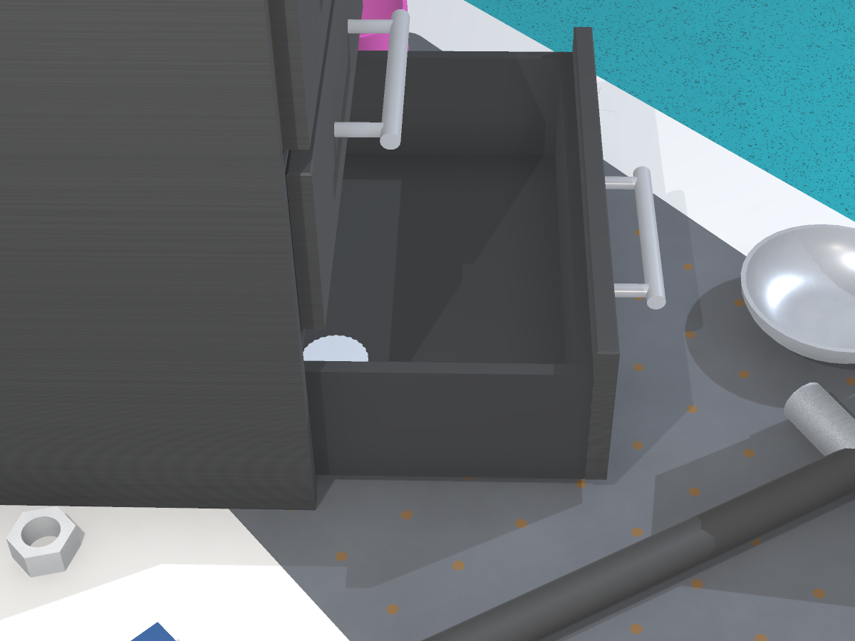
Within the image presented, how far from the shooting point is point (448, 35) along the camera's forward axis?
46.50 inches

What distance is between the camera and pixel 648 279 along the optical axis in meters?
0.874

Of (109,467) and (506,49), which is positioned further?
(506,49)

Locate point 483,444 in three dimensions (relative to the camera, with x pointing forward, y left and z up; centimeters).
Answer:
(82.1, -3.1, -6.8)

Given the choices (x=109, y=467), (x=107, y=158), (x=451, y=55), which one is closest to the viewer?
(x=107, y=158)

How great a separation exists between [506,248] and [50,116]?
387 millimetres

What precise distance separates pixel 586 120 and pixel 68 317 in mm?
343

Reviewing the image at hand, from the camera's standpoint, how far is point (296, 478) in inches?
32.24

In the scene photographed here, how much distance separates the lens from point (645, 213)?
91.5 cm

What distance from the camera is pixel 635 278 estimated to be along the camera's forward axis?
97.2 cm

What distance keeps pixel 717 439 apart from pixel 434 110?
0.308 m

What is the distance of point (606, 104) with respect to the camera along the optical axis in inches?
43.79

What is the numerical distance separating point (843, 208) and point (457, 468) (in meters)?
1.406

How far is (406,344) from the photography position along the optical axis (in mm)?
913

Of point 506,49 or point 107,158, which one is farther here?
point 506,49

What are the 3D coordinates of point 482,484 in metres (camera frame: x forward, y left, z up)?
(0.849, -0.031, -0.093)

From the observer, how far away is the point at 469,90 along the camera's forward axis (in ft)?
3.319
